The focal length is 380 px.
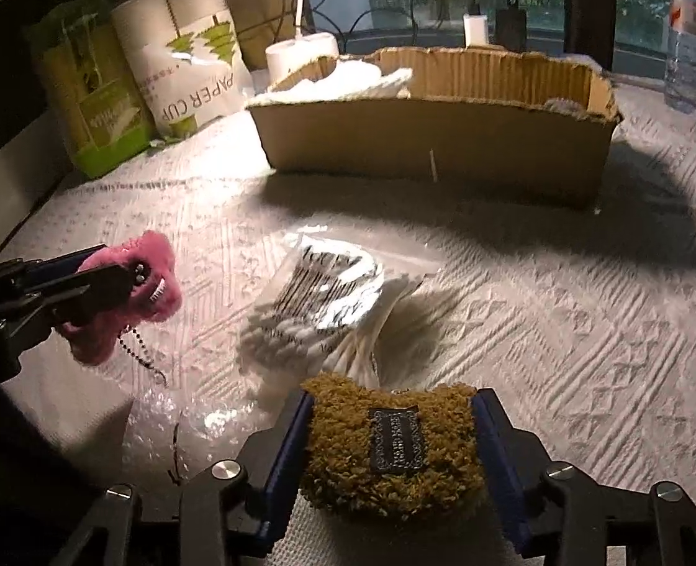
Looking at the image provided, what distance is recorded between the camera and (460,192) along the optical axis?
246 millimetres

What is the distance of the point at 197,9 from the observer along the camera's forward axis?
0.350 m

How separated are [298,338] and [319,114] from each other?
166 millimetres

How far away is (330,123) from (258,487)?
0.233 m

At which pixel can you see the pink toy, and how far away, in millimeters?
(149, 269), 159 millimeters

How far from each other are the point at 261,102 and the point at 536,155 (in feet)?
0.647

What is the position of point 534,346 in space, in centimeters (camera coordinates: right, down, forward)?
(8.5, 2.9, 15.8)

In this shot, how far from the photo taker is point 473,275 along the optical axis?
19.5cm

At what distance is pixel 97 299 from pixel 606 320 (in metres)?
0.237

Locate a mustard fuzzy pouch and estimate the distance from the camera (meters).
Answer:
(390, 467), 0.097 meters

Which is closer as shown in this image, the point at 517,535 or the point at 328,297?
the point at 517,535

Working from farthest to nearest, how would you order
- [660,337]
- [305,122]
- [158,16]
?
[158,16]
[305,122]
[660,337]

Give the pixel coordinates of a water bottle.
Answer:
[693,33]

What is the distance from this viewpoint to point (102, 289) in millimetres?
143

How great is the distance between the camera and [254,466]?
0.081m

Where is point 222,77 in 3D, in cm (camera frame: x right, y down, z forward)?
(-16.4, -25.7, 41.6)

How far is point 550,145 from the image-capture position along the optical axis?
190 mm

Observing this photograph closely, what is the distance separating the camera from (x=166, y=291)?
0.522ft

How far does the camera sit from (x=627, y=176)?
226 millimetres

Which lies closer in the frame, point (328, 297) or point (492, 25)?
point (328, 297)
